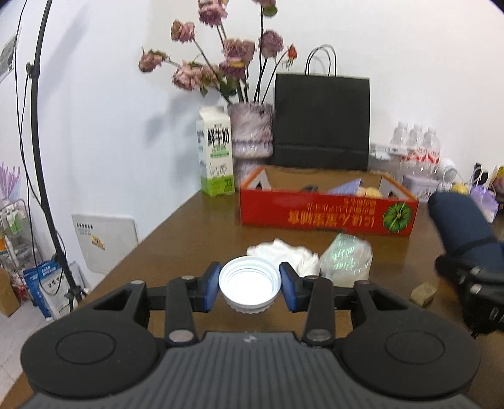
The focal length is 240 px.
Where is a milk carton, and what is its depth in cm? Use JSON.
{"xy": [214, 124], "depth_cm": 55.4}
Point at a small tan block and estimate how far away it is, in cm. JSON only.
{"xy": [422, 294], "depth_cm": 20.7}
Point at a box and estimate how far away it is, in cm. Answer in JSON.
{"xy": [272, 198], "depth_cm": 39.8}
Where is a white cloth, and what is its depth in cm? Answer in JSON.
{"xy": [277, 252], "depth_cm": 31.7}
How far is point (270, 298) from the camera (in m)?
0.124
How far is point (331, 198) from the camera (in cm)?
37.5
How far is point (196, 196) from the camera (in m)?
0.605
